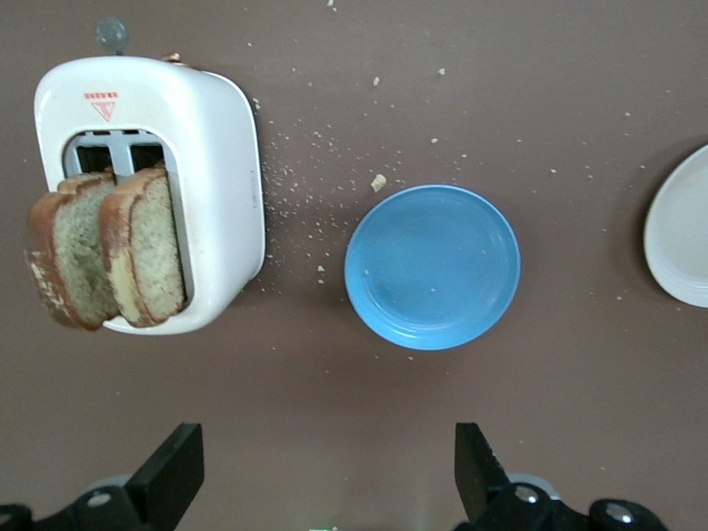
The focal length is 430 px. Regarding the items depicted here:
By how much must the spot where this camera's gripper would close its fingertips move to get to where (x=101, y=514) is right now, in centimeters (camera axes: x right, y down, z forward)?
(-4.8, -0.6, -6.7)

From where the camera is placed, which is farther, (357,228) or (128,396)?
(128,396)

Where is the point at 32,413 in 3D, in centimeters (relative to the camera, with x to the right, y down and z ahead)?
(-45.6, 20.0, 59.6)

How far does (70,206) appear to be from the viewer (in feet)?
0.941

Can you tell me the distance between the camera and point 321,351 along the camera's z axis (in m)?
0.551

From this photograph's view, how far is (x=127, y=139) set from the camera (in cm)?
32.0

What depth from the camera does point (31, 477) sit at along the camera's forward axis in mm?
634

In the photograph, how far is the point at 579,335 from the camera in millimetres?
535

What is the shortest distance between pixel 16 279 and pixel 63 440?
9.72 inches

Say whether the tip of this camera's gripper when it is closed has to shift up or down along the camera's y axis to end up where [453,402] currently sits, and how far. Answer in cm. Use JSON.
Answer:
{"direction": "down", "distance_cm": 11.4}

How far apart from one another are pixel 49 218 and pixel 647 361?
0.647 m

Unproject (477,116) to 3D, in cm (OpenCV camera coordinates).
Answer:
(12.7, -16.4, 45.5)

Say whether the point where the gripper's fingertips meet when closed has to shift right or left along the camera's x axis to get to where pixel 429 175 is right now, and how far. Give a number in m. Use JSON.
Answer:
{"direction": "right", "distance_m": 0.090}

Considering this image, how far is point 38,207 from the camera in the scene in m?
0.273

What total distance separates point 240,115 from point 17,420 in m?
0.550

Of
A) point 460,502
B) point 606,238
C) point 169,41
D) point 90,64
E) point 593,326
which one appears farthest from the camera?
point 460,502

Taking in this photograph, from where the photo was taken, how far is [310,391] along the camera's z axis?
571 millimetres

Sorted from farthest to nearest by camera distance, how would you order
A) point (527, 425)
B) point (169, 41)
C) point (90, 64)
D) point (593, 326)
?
point (527, 425) → point (593, 326) → point (169, 41) → point (90, 64)

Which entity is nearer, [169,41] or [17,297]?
[169,41]

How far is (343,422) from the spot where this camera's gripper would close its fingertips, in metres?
0.446

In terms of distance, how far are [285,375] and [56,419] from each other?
339mm

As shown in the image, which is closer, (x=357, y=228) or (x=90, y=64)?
(x=90, y=64)

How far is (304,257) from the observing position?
1.678 ft

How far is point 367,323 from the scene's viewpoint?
20.02 inches

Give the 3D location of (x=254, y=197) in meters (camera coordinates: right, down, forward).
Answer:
(-0.108, -0.077, 0.450)

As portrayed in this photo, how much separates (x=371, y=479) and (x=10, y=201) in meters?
0.586

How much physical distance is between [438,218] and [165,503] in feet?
1.344
